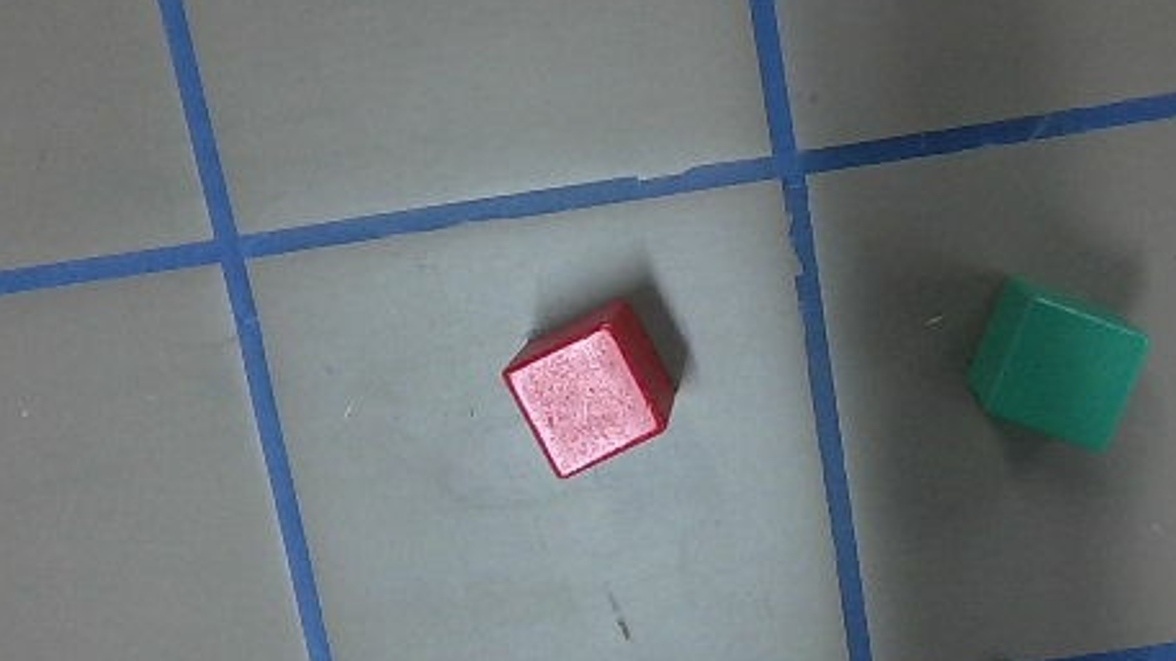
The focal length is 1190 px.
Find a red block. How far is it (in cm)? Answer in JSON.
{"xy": [593, 387], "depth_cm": 46.3}
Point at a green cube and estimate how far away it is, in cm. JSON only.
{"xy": [1056, 363], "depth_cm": 46.2}
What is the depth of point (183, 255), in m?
0.508
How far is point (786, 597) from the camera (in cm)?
52.9
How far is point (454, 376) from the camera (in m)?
0.515
